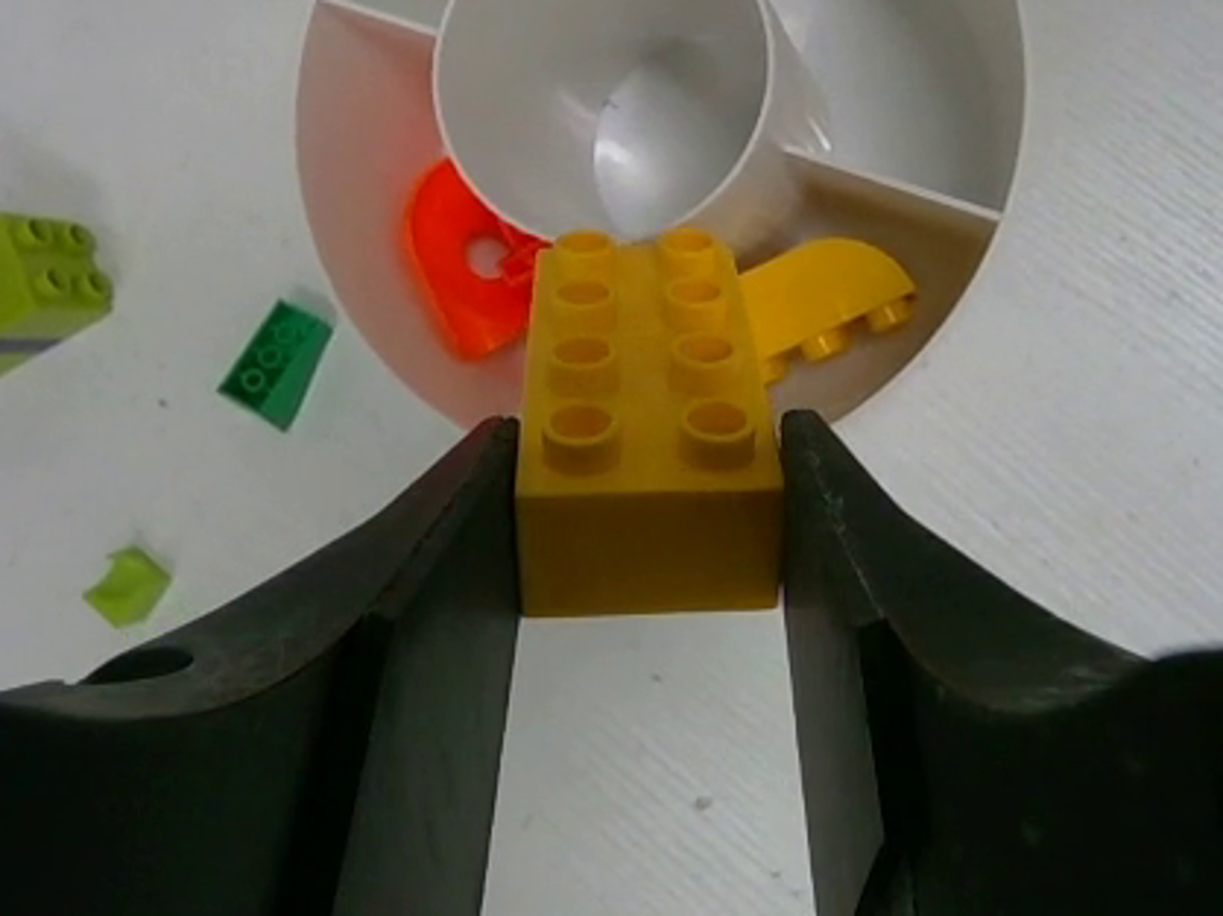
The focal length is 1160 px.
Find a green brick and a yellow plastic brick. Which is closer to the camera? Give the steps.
Green brick: at (270, 376), depth ≈ 32.6 cm
Yellow plastic brick: at (829, 282), depth ≈ 24.7 cm
Depths: 24.7 < 32.6
Closer to the camera: yellow plastic brick
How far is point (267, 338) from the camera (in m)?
0.331
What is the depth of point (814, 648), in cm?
10.3
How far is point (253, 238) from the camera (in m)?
0.344
